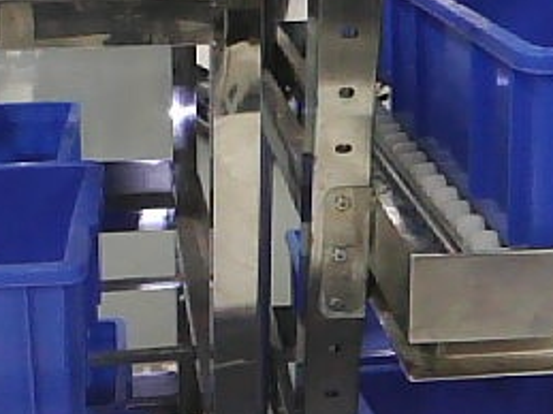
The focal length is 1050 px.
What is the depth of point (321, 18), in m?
0.803
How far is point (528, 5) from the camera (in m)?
1.165
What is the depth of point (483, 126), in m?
0.860
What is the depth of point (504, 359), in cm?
81.1
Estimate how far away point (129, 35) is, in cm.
76.4
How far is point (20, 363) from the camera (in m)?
0.867
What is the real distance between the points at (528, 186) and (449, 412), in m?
0.710
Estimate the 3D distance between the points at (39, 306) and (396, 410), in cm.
68.6
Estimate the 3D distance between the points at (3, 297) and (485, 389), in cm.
78.0
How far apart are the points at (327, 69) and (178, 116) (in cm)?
88.5
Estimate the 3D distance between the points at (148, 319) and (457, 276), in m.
1.570
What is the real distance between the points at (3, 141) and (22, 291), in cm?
77.6
